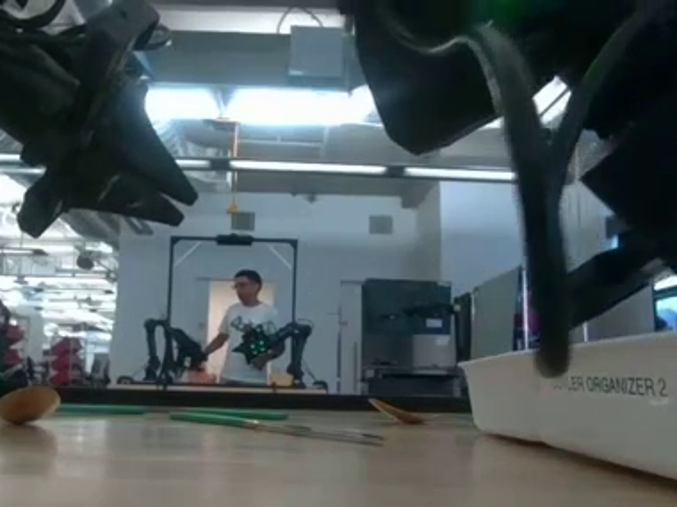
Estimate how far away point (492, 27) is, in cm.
17.9
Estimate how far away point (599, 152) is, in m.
0.185
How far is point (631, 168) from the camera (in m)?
0.168
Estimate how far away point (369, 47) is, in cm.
21.3
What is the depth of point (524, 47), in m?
0.190
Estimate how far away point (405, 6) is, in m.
0.194
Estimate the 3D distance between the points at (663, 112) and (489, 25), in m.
0.057
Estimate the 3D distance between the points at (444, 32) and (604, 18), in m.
0.075
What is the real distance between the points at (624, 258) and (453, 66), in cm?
12.2
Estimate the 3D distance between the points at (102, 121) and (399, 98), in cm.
19.3
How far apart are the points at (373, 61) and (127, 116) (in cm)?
20.2
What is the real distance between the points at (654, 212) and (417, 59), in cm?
8.9
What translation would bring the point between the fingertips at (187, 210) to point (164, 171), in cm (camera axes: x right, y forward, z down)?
-1.1, -2.4, -2.1
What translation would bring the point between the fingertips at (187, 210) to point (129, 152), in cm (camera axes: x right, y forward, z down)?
-2.9, -4.3, -2.8
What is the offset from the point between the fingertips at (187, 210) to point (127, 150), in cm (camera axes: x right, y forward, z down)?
-3.0, -4.4, -2.9
